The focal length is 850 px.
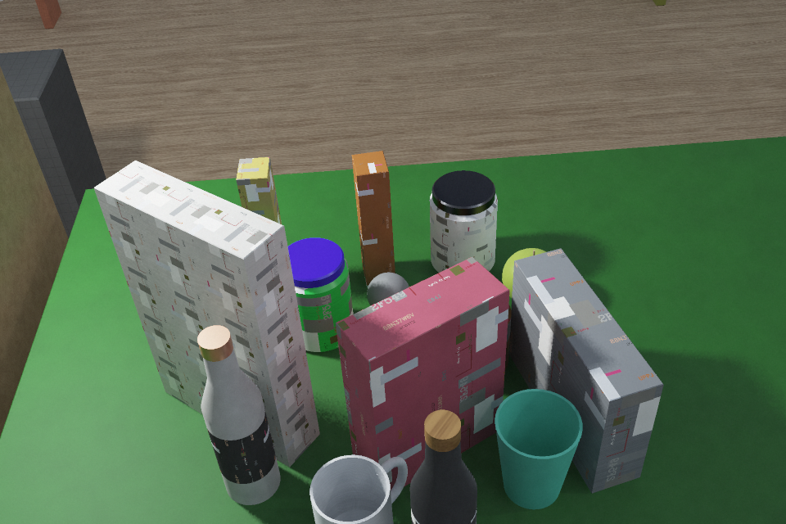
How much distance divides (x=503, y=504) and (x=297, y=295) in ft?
1.09

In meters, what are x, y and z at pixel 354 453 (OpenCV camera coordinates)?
(-0.043, 0.210, 0.931)

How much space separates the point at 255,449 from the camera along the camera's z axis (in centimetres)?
85.5

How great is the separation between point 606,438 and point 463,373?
0.15 metres

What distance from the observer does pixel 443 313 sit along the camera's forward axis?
0.80 metres

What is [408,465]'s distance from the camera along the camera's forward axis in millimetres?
897

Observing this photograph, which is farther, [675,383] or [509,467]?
[675,383]

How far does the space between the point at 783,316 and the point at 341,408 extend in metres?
0.57

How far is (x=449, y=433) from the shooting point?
68.6 cm

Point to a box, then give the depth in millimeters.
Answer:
[425,363], 810 millimeters

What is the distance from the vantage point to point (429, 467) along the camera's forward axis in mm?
716

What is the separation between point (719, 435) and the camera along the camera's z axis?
3.109 feet

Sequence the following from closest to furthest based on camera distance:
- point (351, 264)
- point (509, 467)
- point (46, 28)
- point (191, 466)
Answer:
point (509, 467) < point (191, 466) < point (351, 264) < point (46, 28)

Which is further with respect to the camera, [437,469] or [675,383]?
[675,383]

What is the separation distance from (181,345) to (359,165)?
30.7cm

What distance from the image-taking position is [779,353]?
3.390ft

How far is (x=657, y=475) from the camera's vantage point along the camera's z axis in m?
0.91

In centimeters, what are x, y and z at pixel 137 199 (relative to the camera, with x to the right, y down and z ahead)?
(-24.4, -6.0, 80.8)
